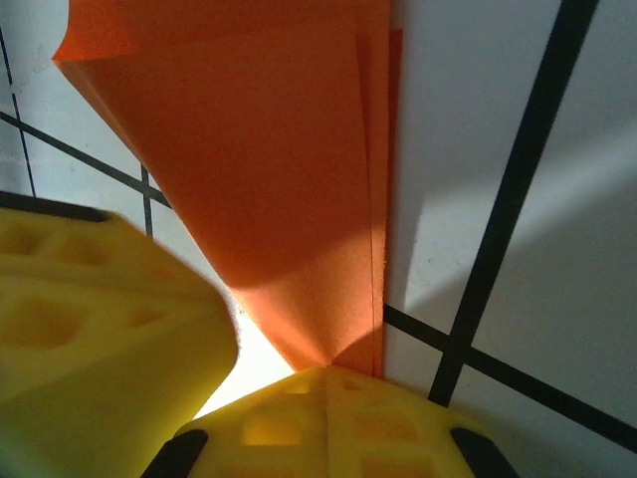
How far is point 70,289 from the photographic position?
0.213 feet

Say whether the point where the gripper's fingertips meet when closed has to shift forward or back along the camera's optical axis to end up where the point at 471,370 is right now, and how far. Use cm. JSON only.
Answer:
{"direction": "back", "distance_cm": 2.3}

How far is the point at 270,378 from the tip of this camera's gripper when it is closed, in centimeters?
2.3

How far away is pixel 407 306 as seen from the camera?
7.5 cm

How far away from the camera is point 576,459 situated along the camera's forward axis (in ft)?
0.207

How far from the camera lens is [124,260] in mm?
75

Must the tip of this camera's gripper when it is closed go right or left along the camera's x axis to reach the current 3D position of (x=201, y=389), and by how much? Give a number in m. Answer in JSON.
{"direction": "left", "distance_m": 0.024}

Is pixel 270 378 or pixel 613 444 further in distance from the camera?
pixel 270 378

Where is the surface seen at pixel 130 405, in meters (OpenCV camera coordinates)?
(-0.029, 0.026, 0.061)

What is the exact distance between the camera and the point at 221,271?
0.099 m

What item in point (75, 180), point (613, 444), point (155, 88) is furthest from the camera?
point (75, 180)

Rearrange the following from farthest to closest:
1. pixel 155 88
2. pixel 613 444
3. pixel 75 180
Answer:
pixel 75 180, pixel 155 88, pixel 613 444

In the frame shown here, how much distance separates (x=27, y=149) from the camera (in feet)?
0.574

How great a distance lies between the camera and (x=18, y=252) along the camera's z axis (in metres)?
0.072

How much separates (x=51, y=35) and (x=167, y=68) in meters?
0.074

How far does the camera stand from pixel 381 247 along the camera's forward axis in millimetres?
73

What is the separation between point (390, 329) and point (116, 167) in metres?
0.104

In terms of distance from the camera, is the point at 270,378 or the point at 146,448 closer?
the point at 146,448

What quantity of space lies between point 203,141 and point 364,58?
0.141 ft

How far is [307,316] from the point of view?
0.288 ft

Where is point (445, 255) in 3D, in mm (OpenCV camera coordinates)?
(22, 2, 67)

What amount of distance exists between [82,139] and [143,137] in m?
0.054

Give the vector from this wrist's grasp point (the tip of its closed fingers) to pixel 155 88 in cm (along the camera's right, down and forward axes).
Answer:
(-4.2, -7.2, 0.3)

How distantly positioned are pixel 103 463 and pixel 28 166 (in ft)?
0.564

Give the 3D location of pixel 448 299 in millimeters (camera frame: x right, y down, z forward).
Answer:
(23, 10, 69)

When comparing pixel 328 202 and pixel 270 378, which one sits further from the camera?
pixel 270 378

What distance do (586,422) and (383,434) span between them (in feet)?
0.105
